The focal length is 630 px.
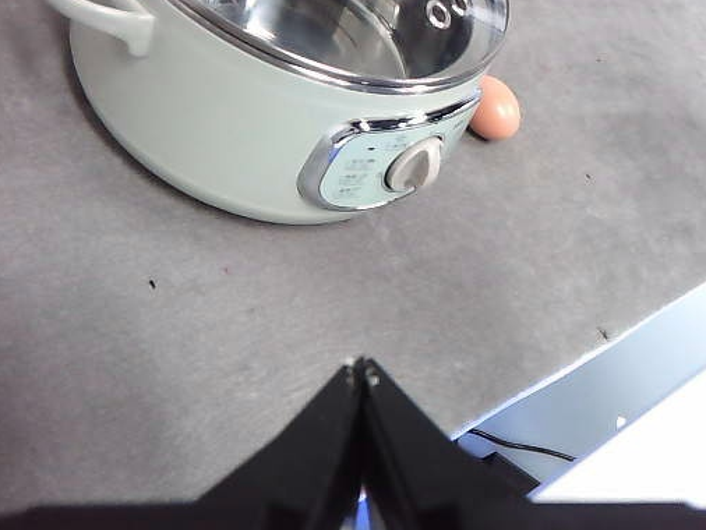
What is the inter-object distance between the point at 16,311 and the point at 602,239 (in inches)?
16.95

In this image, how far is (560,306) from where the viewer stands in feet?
1.534

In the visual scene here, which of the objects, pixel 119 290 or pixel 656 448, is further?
pixel 656 448

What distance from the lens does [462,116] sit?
0.356 m

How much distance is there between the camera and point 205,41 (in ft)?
0.921

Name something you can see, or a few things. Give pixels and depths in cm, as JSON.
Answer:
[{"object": "egg", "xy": [497, 108], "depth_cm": 51.6}, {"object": "pot", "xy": [226, 101], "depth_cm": 30.1}]

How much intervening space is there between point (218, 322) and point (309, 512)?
29.0cm

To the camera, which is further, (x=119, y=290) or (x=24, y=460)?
(x=119, y=290)

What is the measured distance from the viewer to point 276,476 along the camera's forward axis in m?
0.085

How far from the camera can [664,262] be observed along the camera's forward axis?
21.31 inches

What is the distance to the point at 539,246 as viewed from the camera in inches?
19.39

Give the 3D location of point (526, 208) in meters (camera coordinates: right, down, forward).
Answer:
(0.140, -0.046, 0.510)

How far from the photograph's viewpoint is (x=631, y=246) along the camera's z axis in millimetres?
536

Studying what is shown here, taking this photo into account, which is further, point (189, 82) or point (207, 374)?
point (207, 374)

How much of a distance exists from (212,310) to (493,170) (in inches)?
10.65

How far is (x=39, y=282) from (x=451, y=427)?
24.3 centimetres

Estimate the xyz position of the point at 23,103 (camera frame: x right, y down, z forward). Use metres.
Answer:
(-0.197, -0.096, 0.380)

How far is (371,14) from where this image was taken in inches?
17.95
